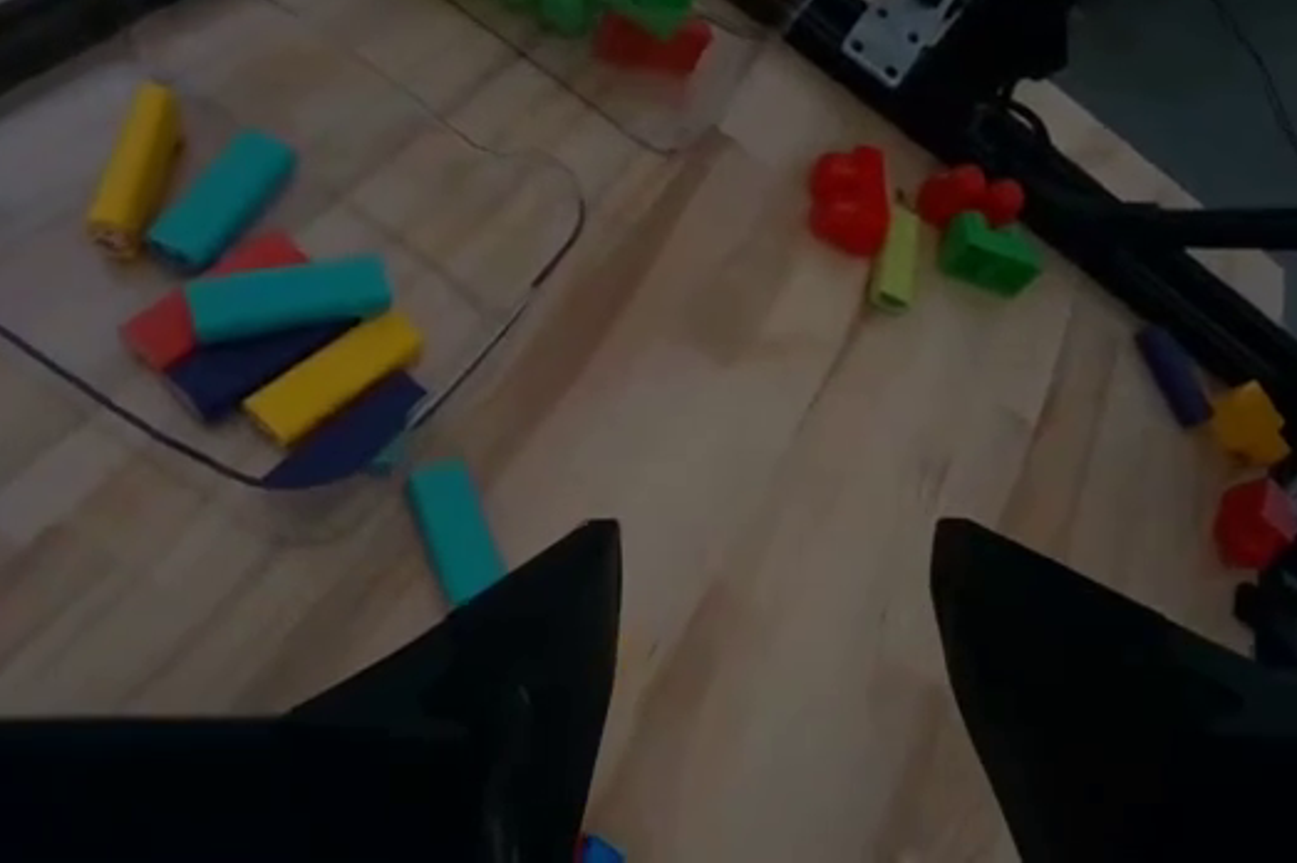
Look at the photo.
The chunky red block at (846, 219), when compared with the small yellow block at (1248, 425) in the photo, sits on the left.
The small yellow block at (1248, 425) is the target; the vertical direction the chunky red block at (846, 219) needs to travel in the image is down.
